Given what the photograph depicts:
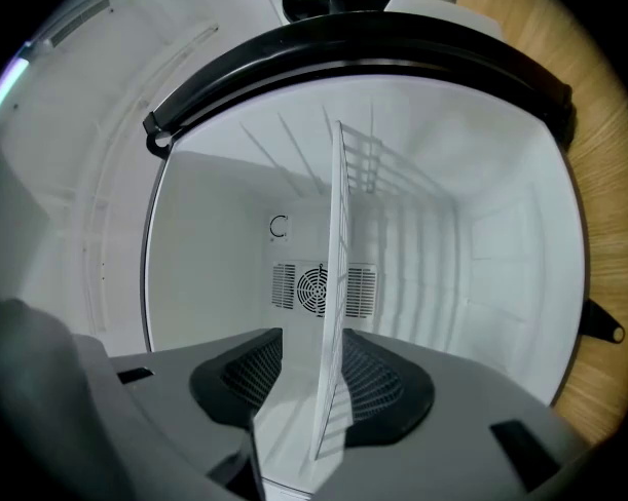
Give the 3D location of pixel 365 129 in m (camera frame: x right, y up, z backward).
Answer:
(0.048, 0.112, -0.120)

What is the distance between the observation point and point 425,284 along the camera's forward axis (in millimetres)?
225

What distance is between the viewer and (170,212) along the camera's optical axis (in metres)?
0.138

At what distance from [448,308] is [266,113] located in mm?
362

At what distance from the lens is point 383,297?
24.1cm

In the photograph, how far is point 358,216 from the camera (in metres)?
0.260

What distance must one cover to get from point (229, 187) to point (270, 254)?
0.142 m

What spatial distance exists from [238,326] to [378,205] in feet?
1.050

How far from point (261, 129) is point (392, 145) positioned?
5.16 inches

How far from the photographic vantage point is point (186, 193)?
154mm

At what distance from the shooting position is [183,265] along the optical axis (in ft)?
0.513

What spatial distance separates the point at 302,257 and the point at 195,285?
0.577ft

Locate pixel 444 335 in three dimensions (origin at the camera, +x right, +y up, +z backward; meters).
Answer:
(0.228, -0.147, -0.204)

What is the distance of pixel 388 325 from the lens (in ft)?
0.769

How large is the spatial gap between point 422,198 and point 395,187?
0.061 meters

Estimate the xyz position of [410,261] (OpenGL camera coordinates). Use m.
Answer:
(0.161, -0.018, -0.235)

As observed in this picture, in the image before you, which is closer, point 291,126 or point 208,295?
point 291,126

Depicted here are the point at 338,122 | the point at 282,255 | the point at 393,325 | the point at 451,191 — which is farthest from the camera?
the point at 282,255

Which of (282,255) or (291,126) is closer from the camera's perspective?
(291,126)

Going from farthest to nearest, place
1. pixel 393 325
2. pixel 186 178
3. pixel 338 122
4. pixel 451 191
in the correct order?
pixel 393 325, pixel 451 191, pixel 186 178, pixel 338 122

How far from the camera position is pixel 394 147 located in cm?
13.4

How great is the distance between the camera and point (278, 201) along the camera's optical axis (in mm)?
287
